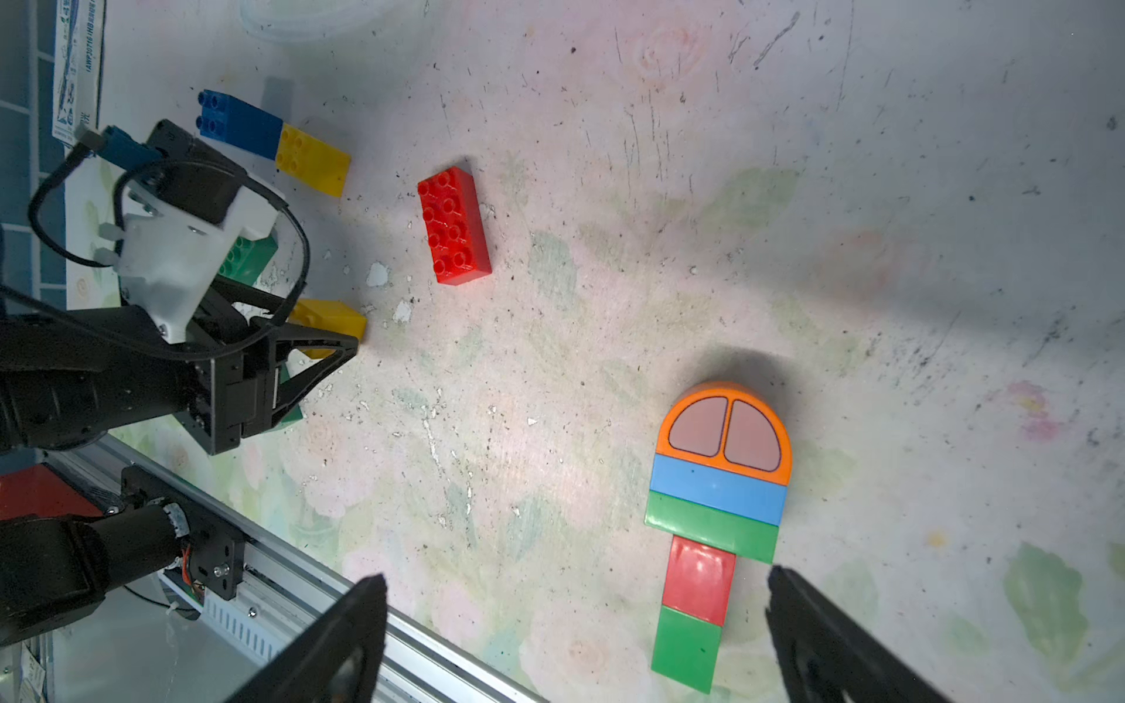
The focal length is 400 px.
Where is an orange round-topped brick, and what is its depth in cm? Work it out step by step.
Pixel: (720, 430)
Endpoints: (721, 469), (742, 386)
Size in the image = √((742 − 721)² + (469 − 386)²) = 86 px
Actual size ≈ 4.0 cm
Depth = focal length × actual size / size in the image = 400 × 4.0 / 86 = 18.6 cm
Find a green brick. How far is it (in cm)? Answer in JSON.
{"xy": [732, 533], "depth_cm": 19.8}
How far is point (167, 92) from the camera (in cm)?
38.7
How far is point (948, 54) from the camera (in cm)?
18.1
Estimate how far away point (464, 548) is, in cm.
29.8
